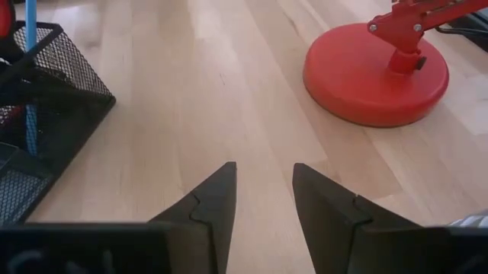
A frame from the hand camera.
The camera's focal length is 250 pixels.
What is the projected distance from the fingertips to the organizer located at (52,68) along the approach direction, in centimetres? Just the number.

13.9

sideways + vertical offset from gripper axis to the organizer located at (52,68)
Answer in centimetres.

18.9 to the left; 3.6 up

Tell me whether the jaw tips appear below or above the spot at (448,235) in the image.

above

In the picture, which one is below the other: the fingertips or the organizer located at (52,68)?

the fingertips

